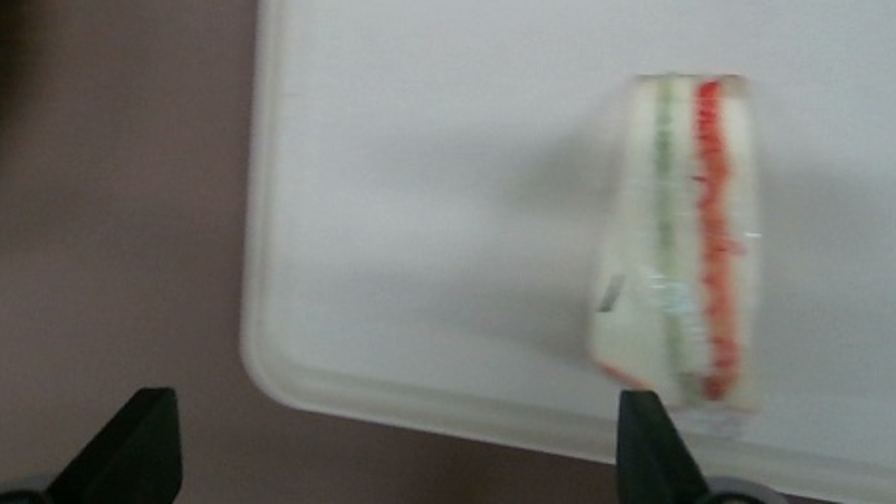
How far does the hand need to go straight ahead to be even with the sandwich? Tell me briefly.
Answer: About 16.1 centimeters.
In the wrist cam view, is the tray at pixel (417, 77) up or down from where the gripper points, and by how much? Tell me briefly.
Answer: Around 6.0 centimeters up, I think.
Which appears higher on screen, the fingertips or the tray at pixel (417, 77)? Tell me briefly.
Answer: In the photo, the tray at pixel (417, 77) appears higher than the fingertips.
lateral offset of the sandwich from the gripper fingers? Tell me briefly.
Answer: Roughly 11.2 centimeters right for the sandwich.
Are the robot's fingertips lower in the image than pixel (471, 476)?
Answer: No.
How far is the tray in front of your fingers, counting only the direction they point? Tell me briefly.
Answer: Still 20.1 centimeters.
